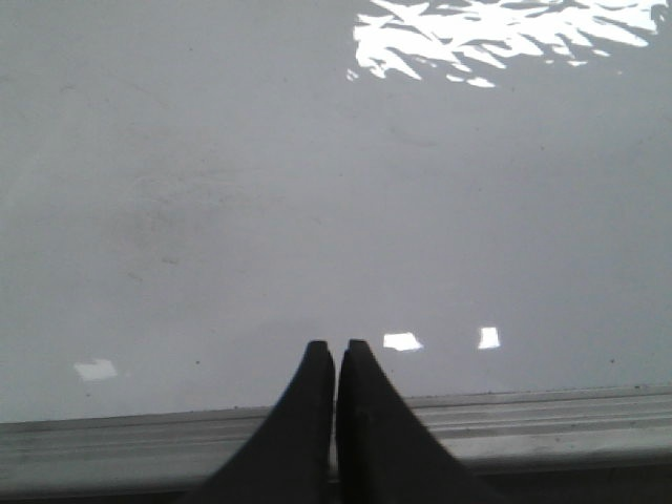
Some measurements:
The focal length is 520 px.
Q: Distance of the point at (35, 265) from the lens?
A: In this image, the depth of the point at (35, 265) is roughly 0.167 meters.
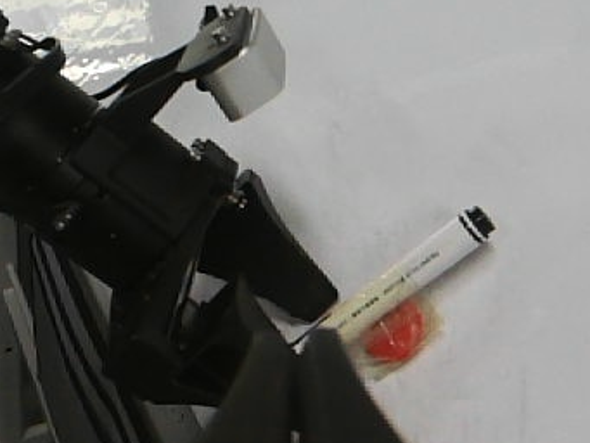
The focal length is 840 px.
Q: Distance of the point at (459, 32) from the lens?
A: In this image, the depth of the point at (459, 32) is roughly 0.417 meters.
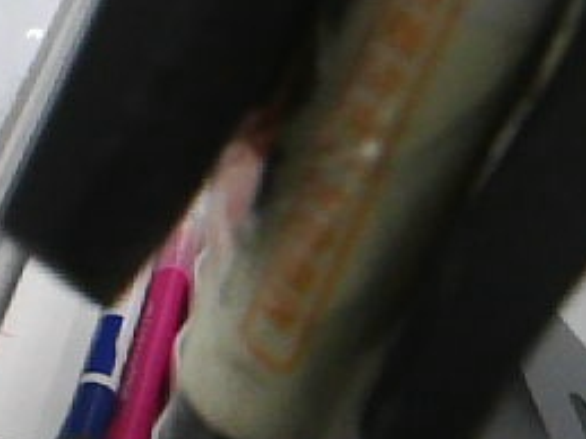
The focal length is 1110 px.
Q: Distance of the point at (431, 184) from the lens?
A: In this image, the depth of the point at (431, 184) is roughly 0.073 meters.
